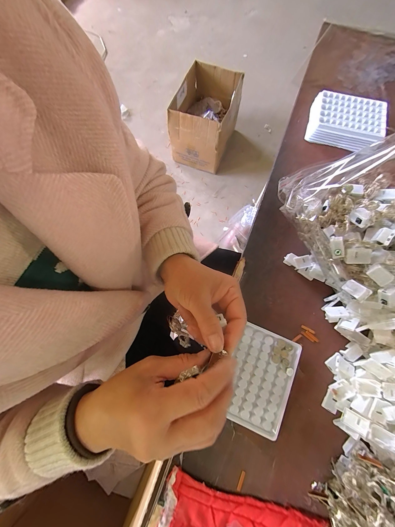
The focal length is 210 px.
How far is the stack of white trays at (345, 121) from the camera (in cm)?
40.8
